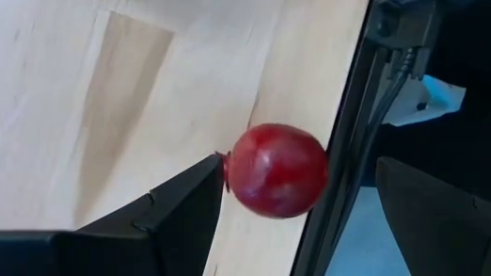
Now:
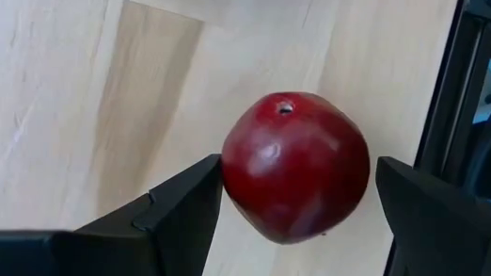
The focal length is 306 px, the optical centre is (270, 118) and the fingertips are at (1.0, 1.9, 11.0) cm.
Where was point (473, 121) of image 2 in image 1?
[368, 121]
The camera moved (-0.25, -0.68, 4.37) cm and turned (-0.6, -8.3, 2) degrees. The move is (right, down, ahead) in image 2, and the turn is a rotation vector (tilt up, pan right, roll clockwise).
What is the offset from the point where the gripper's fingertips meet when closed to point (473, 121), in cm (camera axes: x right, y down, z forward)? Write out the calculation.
In image 1: (368, 121)
Lens distortion: small
With the camera's turn undone = (368, 121) rotated by (0.6, 8.3, -2) degrees = (420, 113)
Parallax in x = 420 - 473 = -53 px
Pixels from centre = 420 - 270 = 150 px
Depth = (focal length · move right - pixels from centre · move ahead) / parallax = (306 · (-0.25) - 150 · 4.37) / (-53) = (-76.5 - 655.5) / (-53) = -732 / (-53) = 13.8 cm
Right of the camera ≈ 9.3 cm
Down from the camera ≈ 0.2 cm
Offset = (right, down, depth) - fingertips = (9.3, 0.2, 13.8) - (1.0, 1.9, 11.0) = (8.3, -1.7, 2.8) cm
If I closed now, would that point be between the fingertips? no
